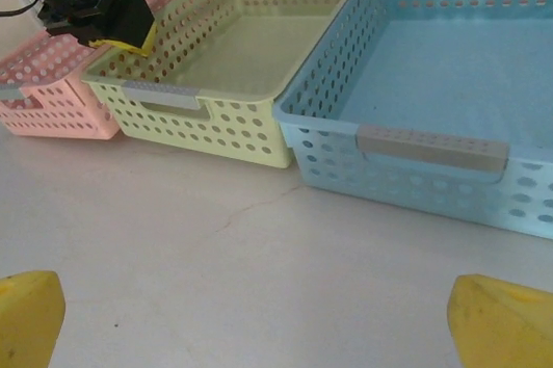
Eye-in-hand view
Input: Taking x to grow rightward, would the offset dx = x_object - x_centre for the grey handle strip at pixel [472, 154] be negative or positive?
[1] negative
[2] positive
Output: 2
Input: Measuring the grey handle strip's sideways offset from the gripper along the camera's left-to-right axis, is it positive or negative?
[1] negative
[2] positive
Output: 2
